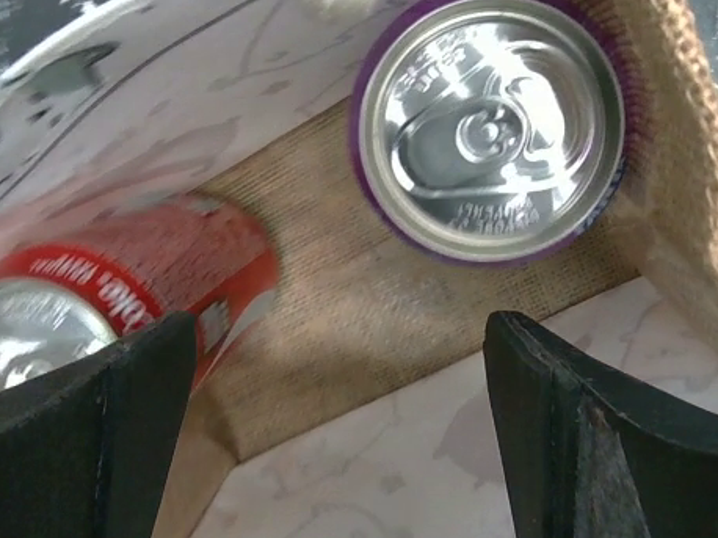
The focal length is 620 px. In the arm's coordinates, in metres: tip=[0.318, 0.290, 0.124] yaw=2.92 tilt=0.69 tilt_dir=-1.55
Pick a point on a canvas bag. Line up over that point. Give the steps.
Canvas bag: at (370, 314)
Going straight down, the gripper lands at: (397, 242)
Gap right in the picture ≈ -0.011 m
Gap up in the picture ≈ -0.032 m
Picture right, in the arm's axes = (cos(yaw), sin(yaw)) = (cos(2.92), sin(2.92)) = (-0.976, 0.220)
Picture up, in the arm's axes = (-sin(yaw), cos(yaw)) = (-0.220, -0.976)
Move = gap right × picture right + gap up × picture up = -0.011 × (-0.976, 0.220) + (-0.032) × (-0.220, -0.976) = (0.018, 0.029) m
Target = tip + move = (0.318, 0.290) + (0.018, 0.029) = (0.336, 0.319) m
Distance to move = √(0.018² + 0.029²) = 0.034 m
Lined up already (within 0.02 m)? 0.034 ≥ 0.02, so no
